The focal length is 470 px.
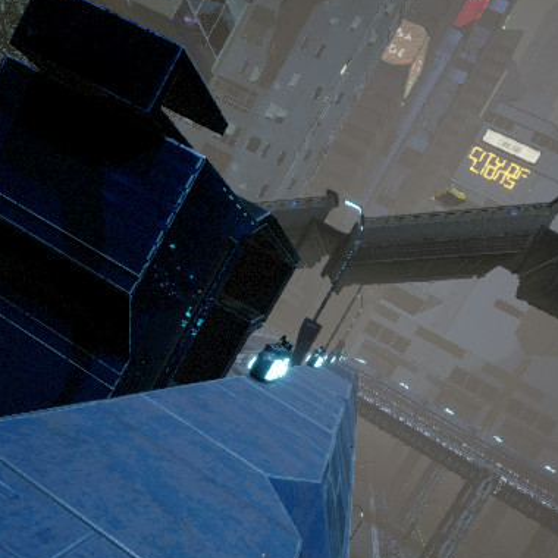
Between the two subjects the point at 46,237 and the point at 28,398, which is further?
the point at 28,398

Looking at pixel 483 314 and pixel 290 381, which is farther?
pixel 483 314

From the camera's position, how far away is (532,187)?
261 feet

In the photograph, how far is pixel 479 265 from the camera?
1798cm

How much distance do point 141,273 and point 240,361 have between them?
1703 cm

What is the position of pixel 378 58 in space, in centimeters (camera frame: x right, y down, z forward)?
(953, -2091, 4924)

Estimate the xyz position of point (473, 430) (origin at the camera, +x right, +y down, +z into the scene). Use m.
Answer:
(21.91, 17.39, 51.55)

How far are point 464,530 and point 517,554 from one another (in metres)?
44.9

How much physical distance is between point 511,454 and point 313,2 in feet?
160

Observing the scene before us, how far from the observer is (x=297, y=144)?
4019 centimetres

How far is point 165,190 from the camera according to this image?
10.5ft

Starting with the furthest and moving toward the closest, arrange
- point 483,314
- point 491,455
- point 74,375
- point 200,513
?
point 483,314
point 491,455
point 74,375
point 200,513

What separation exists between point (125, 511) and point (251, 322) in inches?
250

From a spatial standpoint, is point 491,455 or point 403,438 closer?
point 403,438

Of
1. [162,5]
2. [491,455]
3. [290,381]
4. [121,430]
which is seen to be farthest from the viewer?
[491,455]

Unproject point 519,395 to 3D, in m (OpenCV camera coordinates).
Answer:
(38.46, 19.15, 74.27)

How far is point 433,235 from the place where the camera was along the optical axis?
1655 centimetres

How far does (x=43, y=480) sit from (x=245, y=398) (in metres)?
2.75

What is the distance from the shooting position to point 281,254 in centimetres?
765

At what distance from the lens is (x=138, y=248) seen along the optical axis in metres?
3.16

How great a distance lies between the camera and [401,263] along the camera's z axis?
17131 millimetres

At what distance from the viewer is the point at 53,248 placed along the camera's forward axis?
327 cm

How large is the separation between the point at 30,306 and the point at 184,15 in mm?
25165
